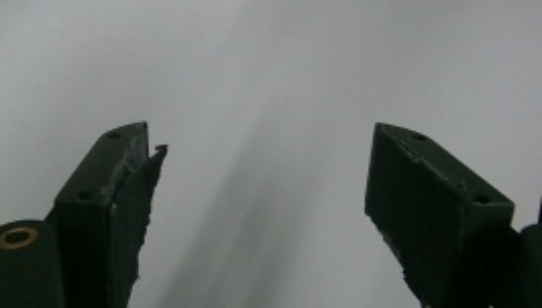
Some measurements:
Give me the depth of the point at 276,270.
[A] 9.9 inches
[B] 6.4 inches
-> B
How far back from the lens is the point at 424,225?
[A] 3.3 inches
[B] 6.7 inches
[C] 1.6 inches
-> A
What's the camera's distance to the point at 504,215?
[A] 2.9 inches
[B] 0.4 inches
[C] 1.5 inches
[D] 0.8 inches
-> A
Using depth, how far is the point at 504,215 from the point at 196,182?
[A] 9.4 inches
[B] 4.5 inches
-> B
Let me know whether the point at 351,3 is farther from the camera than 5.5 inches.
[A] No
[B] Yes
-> B
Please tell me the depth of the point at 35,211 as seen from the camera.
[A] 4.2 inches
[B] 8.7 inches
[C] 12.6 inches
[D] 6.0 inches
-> D
